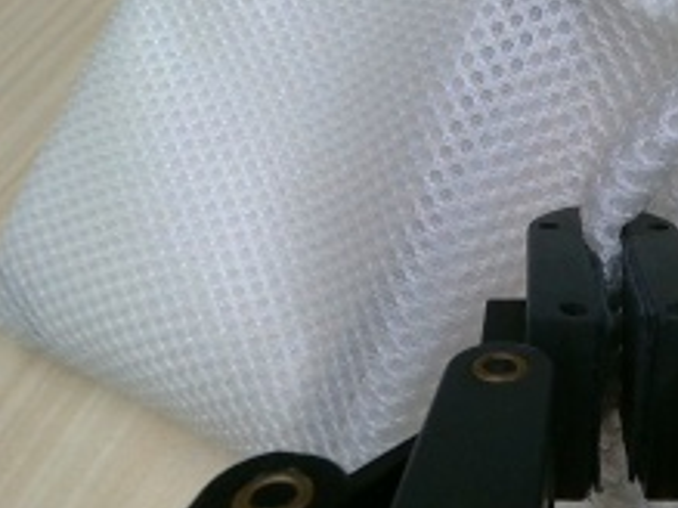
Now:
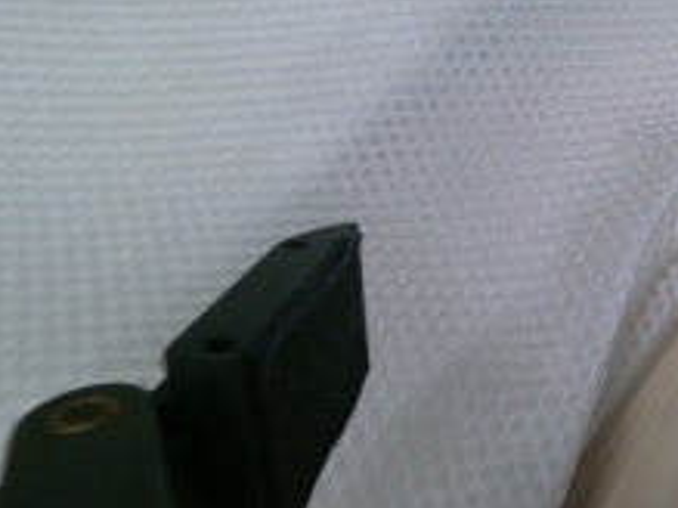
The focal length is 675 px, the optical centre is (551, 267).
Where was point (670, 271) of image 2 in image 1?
hidden
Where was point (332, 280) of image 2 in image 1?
on the gripper
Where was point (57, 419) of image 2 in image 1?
on the gripper
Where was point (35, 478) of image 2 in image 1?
on the gripper
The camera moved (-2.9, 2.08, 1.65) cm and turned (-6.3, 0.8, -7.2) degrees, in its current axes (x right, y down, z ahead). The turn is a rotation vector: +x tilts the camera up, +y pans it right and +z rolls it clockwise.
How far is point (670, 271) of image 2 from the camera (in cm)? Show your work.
Same point in image 1: hidden, so can't triangulate
Depth ≈ 15.8 cm
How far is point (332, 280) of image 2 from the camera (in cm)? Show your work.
Same point in image 1: it moves with the camera, so can't triangulate
Depth ≈ 8.8 cm
